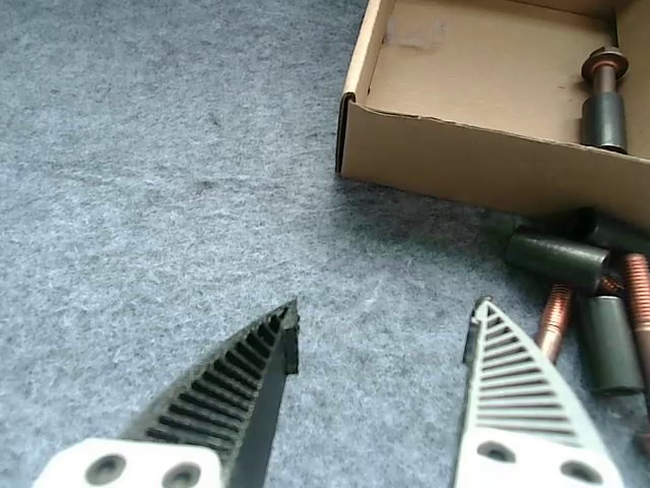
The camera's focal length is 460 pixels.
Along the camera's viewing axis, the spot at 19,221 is 198 millimetres out.
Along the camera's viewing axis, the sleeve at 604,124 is 209 millimetres out.
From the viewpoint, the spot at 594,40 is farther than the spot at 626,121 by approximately 34 millimetres.
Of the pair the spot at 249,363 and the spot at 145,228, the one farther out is the spot at 145,228.
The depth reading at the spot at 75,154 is 215 millimetres.
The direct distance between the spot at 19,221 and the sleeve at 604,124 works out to 263 millimetres.
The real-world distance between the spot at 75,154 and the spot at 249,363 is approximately 164 millimetres.
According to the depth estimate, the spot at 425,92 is 235 millimetres from the camera.
